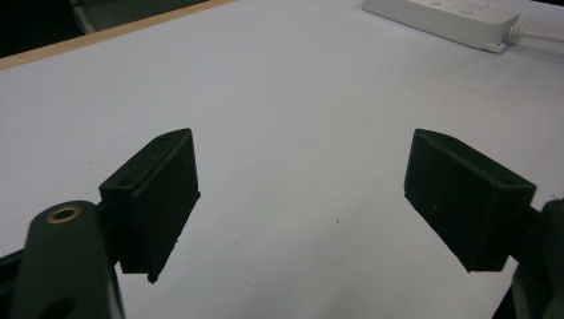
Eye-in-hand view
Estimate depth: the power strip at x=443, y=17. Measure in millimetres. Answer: 368mm
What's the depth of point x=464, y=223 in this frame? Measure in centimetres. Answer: 8.1cm
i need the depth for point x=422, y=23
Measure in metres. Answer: 0.392m
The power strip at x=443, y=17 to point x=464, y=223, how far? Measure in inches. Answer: 15.1in
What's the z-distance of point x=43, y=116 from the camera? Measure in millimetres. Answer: 289mm
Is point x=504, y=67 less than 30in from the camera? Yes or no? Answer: yes
